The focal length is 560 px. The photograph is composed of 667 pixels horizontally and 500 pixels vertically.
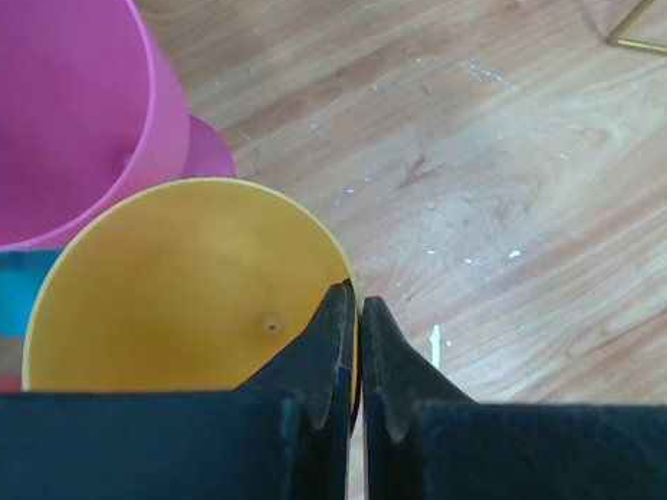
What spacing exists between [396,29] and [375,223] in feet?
0.357

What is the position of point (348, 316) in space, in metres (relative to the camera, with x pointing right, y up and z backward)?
(0.003, -0.014, -0.123)

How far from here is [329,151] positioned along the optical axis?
0.998ft

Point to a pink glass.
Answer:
(10, 75)

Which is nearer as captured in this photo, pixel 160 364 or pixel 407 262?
pixel 160 364

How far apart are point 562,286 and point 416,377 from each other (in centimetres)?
24.5

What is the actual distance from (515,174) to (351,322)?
21.8 centimetres

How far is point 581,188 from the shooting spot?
30.8 cm

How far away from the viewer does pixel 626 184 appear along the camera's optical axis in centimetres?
30.9

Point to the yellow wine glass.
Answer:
[183, 290]

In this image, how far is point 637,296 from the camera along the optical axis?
0.307 meters

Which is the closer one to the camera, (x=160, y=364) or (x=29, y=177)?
(x=160, y=364)

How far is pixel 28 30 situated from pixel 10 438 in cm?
17.5

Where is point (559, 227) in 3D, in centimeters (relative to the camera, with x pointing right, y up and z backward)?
(12.7, 1.2, -30.7)

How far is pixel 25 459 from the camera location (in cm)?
3.3

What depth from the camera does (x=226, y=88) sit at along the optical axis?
0.995 feet

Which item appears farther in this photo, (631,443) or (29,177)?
(29,177)

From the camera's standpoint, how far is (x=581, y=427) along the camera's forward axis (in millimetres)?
33

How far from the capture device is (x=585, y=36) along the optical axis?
31.1 centimetres
